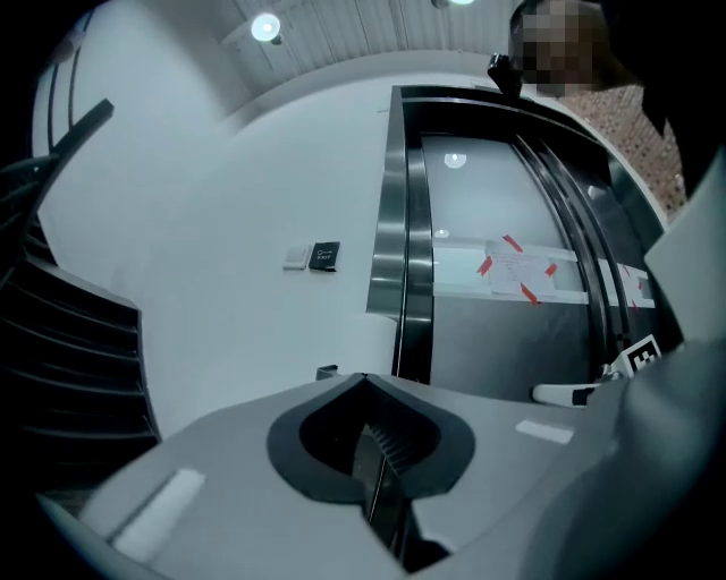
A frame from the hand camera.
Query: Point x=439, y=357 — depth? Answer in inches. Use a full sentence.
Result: Point x=439, y=357 sits 19.7 inches from the camera.
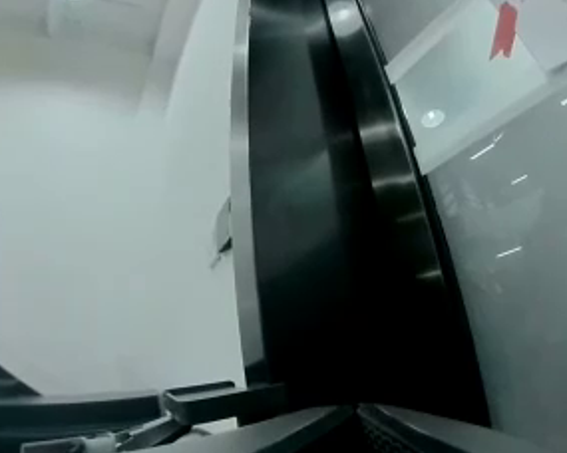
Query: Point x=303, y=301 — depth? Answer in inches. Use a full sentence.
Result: Point x=303, y=301 sits 13.6 inches from the camera.
